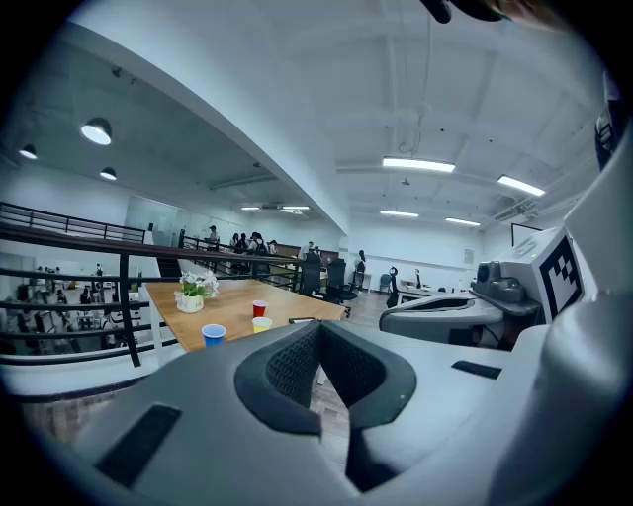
* **camera range to the spot at pixel (221,307):** 0.7 meters.
* **d(the spot at pixel (238,132), the spot at pixel (221,307)):** 1.6 meters.
* **farther from viewpoint the spot at pixel (259,124) vs the spot at pixel (438,235):** The spot at pixel (438,235).
